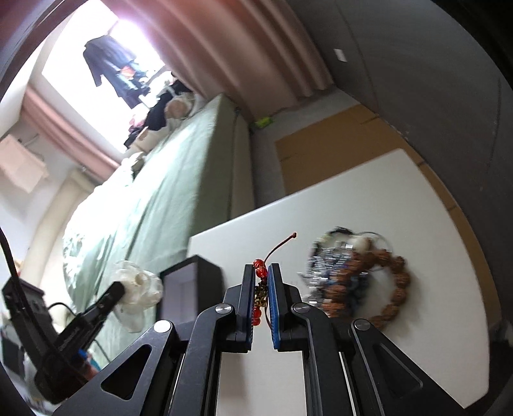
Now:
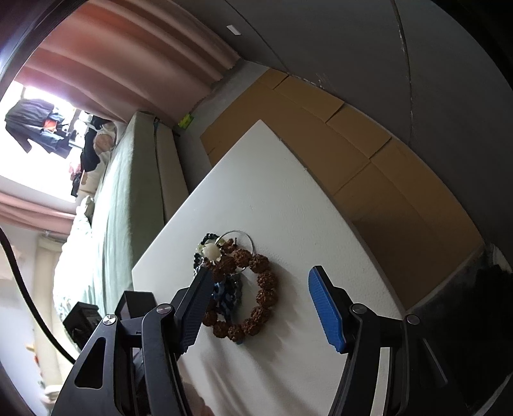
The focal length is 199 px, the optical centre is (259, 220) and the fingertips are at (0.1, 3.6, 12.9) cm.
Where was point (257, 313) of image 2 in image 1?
[392, 310]
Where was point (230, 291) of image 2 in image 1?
[360, 288]
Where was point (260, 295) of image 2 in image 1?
[399, 293]
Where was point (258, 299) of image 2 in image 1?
[396, 297]
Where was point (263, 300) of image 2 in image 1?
[399, 298]
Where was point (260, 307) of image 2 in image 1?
[394, 304]
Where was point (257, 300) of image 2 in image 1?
[393, 298]
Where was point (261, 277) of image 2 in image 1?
[401, 278]
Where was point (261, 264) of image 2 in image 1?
[400, 267]
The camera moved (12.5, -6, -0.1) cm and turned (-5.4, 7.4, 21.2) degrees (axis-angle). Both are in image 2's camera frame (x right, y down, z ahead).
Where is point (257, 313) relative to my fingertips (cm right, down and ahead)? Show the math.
Match in image 1: (392, 310)
Lens distortion: too large to triangulate
Depth by eye: about 16.5 cm
Right of the camera: about -0.2 cm
Down from the camera: about 8.4 cm
From the fingertips = (right, down, depth) - fingertips = (-0.2, 8.4, 16.5) - (0.1, 3.6, 12.9) = (-0.3, 4.8, 3.6) cm
Would the fingertips close on that exact spot? no
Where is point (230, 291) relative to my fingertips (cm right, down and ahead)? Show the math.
Match in image 1: (360, 288)
Lens distortion: too large to triangulate
Depth by eye: about 19.1 cm
Right of the camera: about -3.0 cm
Down from the camera: about 7.2 cm
From the fingertips = (right, down, depth) - fingertips = (-3.0, 7.2, 19.1) - (0.1, 3.6, 12.9) = (-3.1, 3.6, 6.2) cm
Would the fingertips close on that exact spot? no
